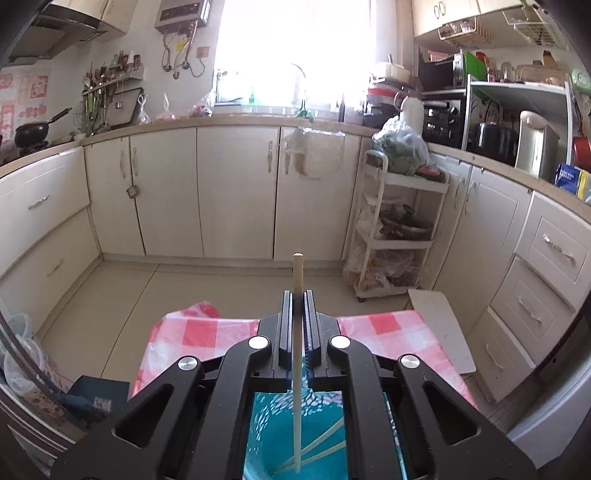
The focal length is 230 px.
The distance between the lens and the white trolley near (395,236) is 905 millimetres.
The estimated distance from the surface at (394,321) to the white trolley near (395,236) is 599 millimetres.
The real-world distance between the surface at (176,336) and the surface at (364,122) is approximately 1503 millimetres.
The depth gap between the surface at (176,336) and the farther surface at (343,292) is 783 millimetres.
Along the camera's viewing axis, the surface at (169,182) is 931 millimetres out.
